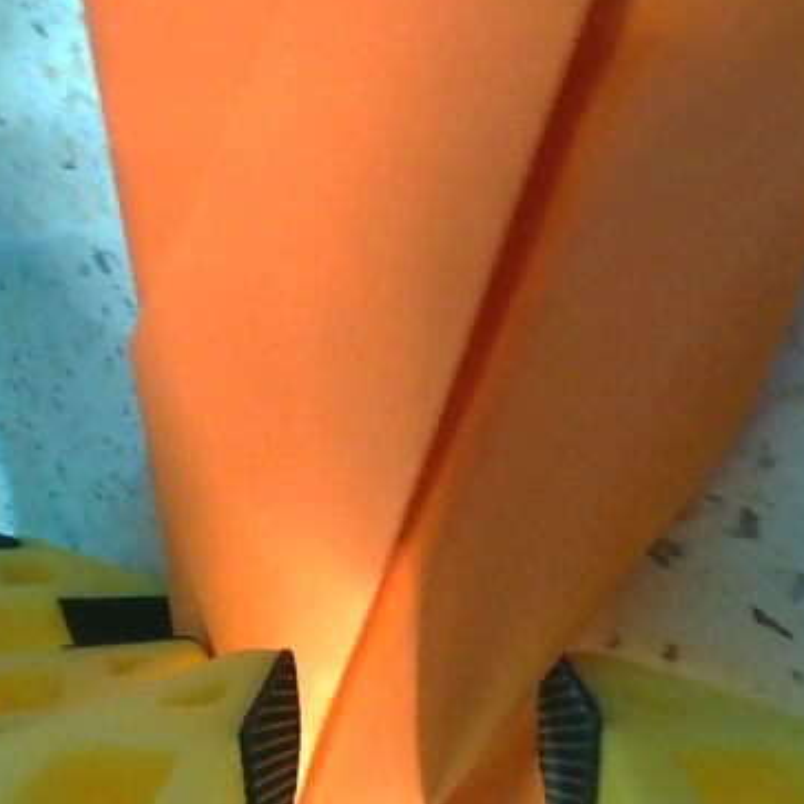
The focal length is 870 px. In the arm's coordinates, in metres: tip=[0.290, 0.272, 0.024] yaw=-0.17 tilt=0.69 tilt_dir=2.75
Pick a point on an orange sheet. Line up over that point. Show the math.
Orange sheet: pixel (479, 107)
Where the gripper would land: (464, 654)
Gap right in the image ≈ 0.001 m
Gap up in the image ≈ 0.060 m
Image right, in the arm's axes = (cos(yaw), sin(yaw)) = (cos(-0.17), sin(-0.17)) = (0.986, -0.169)
Image up, in the arm's axes = (-sin(yaw), cos(yaw)) = (0.169, 0.986)
Move = gap right × image right + gap up × image up = 0.001 × (0.986, -0.169) + 0.060 × (0.169, 0.986) = (0.011, 0.059) m
Goal = tip + move = (0.290, 0.272) + (0.011, 0.059) = (0.301, 0.331) m
Distance to move = √(0.011² + 0.059²) = 0.060 m
Lined up before moving (within 0.02 m)? 0.060 ≥ 0.02, so no
